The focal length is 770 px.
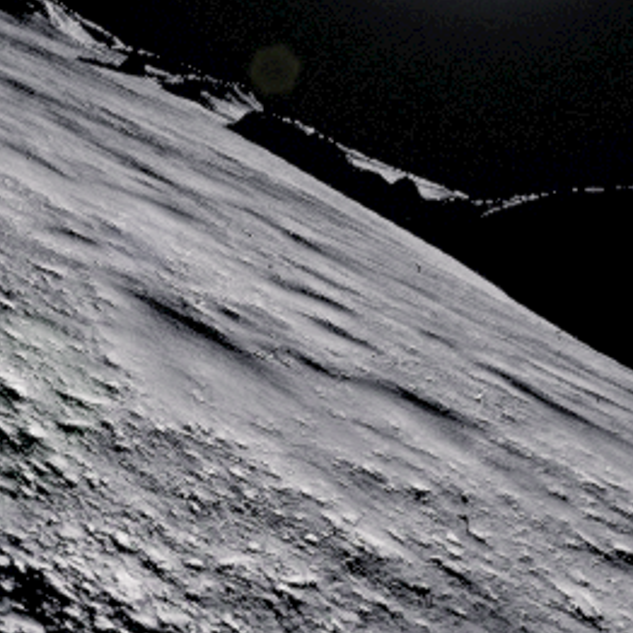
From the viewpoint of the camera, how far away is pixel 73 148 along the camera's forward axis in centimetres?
967

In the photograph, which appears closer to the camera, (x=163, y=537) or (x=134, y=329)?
(x=163, y=537)

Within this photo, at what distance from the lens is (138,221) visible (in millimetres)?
7196

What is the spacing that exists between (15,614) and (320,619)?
101 centimetres

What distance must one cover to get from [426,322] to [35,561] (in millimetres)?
6996

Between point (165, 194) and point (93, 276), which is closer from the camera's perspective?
point (93, 276)

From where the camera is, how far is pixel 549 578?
3.92 meters

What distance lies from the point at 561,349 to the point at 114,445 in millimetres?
10088

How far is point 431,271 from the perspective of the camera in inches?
599

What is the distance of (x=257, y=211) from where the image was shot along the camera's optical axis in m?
11.7

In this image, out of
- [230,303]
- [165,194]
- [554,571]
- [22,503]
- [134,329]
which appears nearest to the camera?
[22,503]

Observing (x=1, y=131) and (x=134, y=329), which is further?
(x=1, y=131)

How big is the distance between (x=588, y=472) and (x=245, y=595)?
396cm

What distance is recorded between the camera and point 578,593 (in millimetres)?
3923

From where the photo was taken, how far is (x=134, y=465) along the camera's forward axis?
296cm

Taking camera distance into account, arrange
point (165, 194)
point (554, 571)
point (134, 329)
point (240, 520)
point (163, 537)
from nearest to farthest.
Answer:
1. point (163, 537)
2. point (240, 520)
3. point (554, 571)
4. point (134, 329)
5. point (165, 194)

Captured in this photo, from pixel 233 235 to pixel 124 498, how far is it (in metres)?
6.21

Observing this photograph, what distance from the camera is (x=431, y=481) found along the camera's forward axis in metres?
4.35

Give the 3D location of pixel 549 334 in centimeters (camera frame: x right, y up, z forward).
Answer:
(373, -14, 1364)

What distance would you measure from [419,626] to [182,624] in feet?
3.17

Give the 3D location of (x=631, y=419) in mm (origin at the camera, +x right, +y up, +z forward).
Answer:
(3163, -920, 8860)

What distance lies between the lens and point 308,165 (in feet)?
124

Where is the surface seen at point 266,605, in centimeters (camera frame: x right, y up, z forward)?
(-17, -84, 261)
